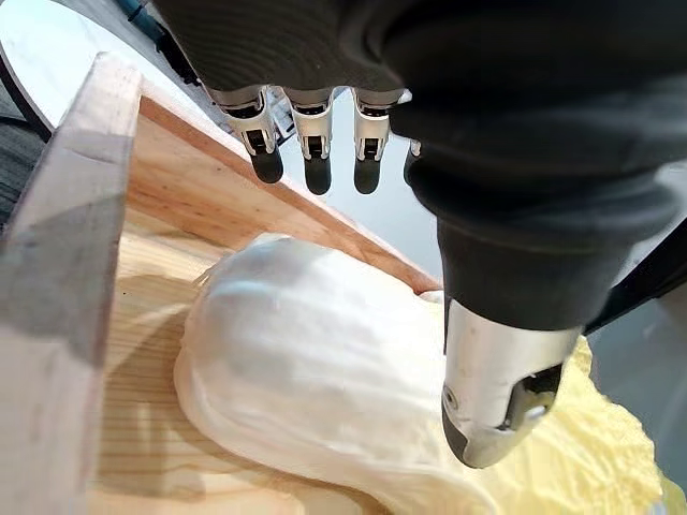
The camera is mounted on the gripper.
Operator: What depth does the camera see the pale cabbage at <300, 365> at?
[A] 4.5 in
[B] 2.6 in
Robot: [A] 4.5 in
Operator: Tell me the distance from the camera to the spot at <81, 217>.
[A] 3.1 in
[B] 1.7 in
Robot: [A] 3.1 in
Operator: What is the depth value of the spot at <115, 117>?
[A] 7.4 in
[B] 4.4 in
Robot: [B] 4.4 in
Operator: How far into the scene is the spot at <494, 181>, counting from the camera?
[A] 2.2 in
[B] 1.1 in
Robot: [A] 2.2 in
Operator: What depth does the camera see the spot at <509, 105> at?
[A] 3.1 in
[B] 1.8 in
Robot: [B] 1.8 in
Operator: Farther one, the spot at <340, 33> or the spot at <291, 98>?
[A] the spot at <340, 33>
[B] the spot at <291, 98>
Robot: [B] the spot at <291, 98>
